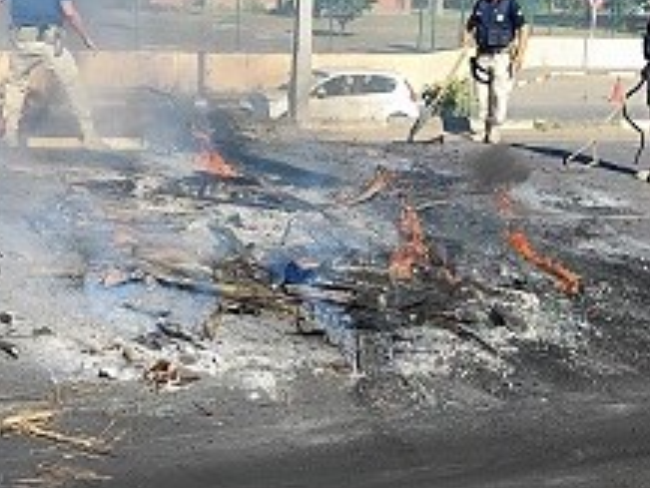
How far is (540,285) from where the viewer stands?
8.37 m

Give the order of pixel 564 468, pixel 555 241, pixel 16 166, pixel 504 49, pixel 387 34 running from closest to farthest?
pixel 564 468, pixel 555 241, pixel 16 166, pixel 504 49, pixel 387 34

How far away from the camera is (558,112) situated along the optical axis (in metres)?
26.1

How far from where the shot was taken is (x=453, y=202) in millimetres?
11108

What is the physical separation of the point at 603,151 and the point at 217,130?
4095mm

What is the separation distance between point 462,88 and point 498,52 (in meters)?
3.06

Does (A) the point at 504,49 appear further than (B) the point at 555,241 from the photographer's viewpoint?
Yes

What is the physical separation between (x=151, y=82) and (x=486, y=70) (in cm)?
880

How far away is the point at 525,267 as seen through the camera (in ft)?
28.9

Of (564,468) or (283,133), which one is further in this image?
(283,133)

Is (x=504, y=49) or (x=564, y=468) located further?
(x=504, y=49)

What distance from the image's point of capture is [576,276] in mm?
8686

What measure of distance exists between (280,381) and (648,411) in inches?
64.2

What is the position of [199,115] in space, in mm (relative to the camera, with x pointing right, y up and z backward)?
(-1467, 1500, -16729)

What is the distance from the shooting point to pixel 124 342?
6870mm

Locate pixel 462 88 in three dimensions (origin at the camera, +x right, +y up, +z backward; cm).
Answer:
(168, 190, -1750)

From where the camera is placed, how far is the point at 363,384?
253 inches

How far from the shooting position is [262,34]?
3651cm

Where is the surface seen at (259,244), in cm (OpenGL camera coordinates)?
(-42, 0, -906)

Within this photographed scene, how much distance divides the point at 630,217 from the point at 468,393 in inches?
199

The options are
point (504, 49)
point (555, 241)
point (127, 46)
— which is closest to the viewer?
point (555, 241)

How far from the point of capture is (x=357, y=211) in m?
10.4

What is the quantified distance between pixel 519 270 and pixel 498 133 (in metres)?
6.87
